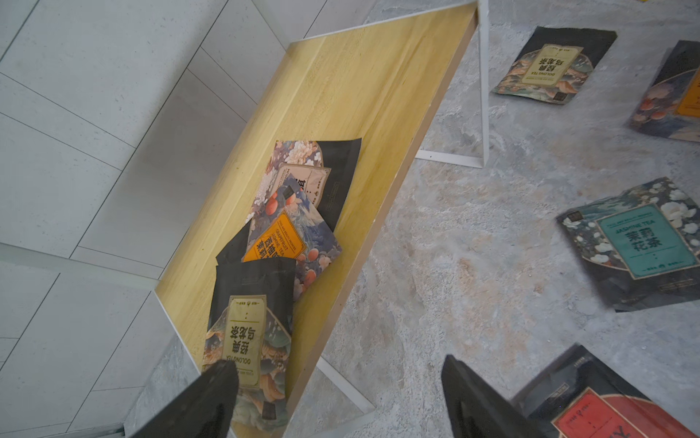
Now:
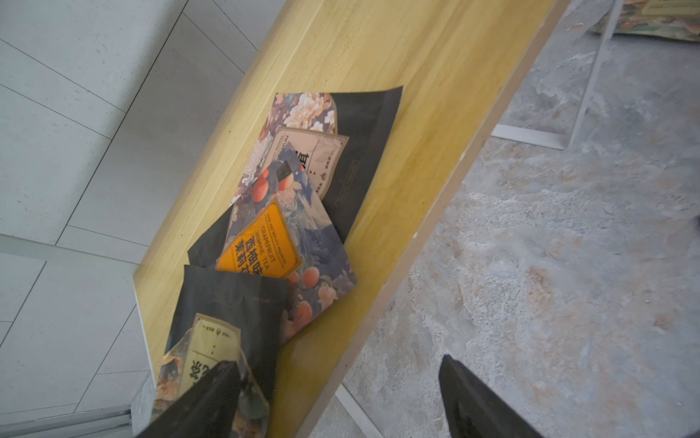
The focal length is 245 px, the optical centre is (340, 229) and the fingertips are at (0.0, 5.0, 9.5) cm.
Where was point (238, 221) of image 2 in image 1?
[256, 229]
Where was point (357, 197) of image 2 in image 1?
[339, 204]
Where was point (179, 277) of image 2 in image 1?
[208, 278]
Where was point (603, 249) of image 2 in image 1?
[504, 242]
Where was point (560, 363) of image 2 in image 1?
[480, 325]
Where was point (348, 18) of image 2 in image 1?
[323, 90]
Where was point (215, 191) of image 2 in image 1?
[230, 213]
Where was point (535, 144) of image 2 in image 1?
[461, 170]
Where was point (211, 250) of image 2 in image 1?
[236, 252]
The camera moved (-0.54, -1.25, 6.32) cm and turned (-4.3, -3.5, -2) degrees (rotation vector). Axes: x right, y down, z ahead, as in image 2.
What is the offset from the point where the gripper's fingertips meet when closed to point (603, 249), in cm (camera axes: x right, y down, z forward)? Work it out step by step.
Same point in image 1: (504, 242)
Lens distortion: small
With the camera's turn undone = (504, 242) rotated by (4.3, 3.5, 2) degrees = (526, 230)
Shift in x = 526 - 603 = -77 px
Pixels from centre = 526 - 340 = 186 px
Depth = (focal length * move right - pixels from centre * move ahead) / shift = (245 * (-0.54) - 186 * 6.32) / (-77) = (-132.3 - 1175.52) / (-77) = -1307.82 / (-77) = 17.0 cm
Right of the camera = (x - centre x) * depth / focal length = (603 - 340) * 17.0 / 245 = 18.2 cm
Down from the camera = (y - centre y) * depth / focal length = (249 - 229) * 17.0 / 245 = 1.4 cm
Offset = (right, down, depth) - fingertips = (18.2, 1.4, 17.0) - (0.0, 5.0, 9.5) = (18.2, -3.6, 7.5) cm
Between the fingers? no
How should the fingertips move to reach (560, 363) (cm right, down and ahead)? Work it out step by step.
Same point in image 1: (480, 325)
Lens distortion: small
With the camera's turn undone = (480, 325) rotated by (4.3, 3.5, 2) degrees = (493, 313)
Shift in x = 493 - 560 = -67 px
Pixels from centre = 493 - 340 = 153 px
Depth = (focal length * move right - pixels from centre * move ahead) / shift = (245 * (-0.54) - 153 * 6.32) / (-67) = (-132.3 - 966.96) / (-67) = -1099.26 / (-67) = 16.4 cm
Right of the camera: about 14.8 cm
Down from the camera: about 8.4 cm
Offset = (right, down, depth) - fingertips = (14.8, 8.4, 16.4) - (0.0, 5.0, 9.5) = (14.8, 3.4, 6.9) cm
Between the fingers? no
